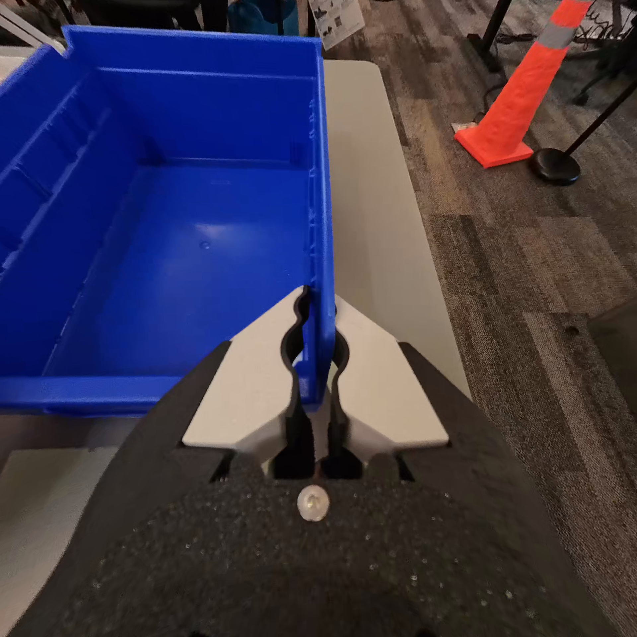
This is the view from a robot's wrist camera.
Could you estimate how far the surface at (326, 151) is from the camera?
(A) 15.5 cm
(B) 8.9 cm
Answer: A
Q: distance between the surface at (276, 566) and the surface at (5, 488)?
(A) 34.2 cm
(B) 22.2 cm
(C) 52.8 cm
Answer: B
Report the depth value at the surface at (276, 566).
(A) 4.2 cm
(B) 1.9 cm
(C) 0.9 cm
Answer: A
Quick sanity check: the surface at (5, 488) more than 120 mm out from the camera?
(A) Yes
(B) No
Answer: A
